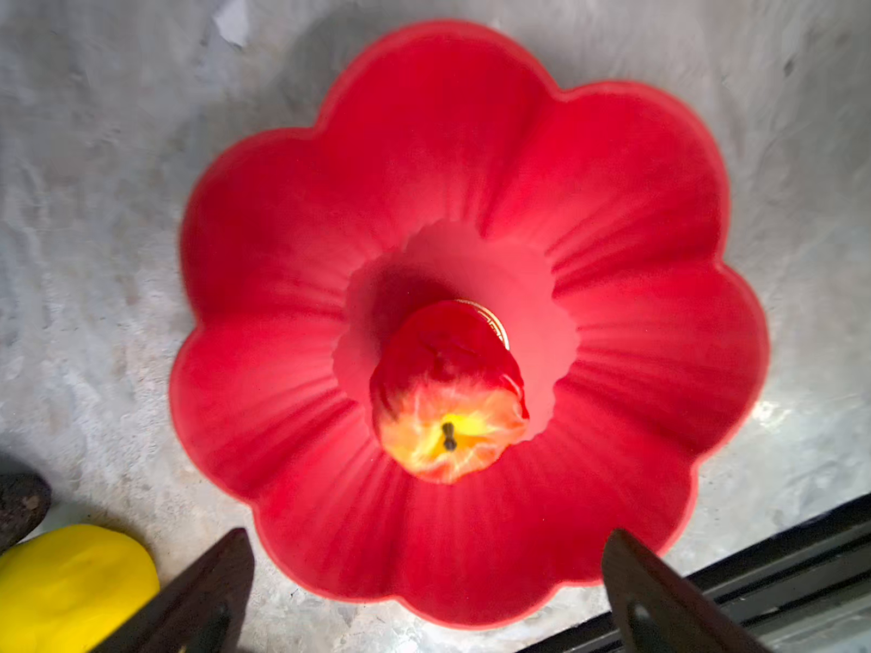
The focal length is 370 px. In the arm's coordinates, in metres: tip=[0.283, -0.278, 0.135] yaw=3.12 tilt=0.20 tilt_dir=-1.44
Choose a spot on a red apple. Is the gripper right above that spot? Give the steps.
Red apple: pixel (448, 395)
Spot straight below the gripper: (426, 438)
Gap right in the picture ≈ 0.008 m
Gap up in the picture ≈ 0.017 m
Picture right, in the arm's axes = (cos(yaw), sin(yaw)) = (cos(3.12), sin(3.12)) = (-1.000, 0.022)
Picture up, in the arm's axes = (-sin(yaw), cos(yaw)) = (-0.022, -1.000)
Move = gap right * picture right + gap up * picture up = 0.008 * (-1.000, 0.022) + 0.017 * (-0.022, -1.000) = (-0.008, -0.017) m
Target = tip + move = (0.283, -0.278) + (-0.008, -0.017) = (0.275, -0.295) m
Distance to move = sqrt((-0.008)^2 + (-0.017)^2) = 0.019 m
Lined up (within 0.02 m)? 0.019 < 0.02, so yes
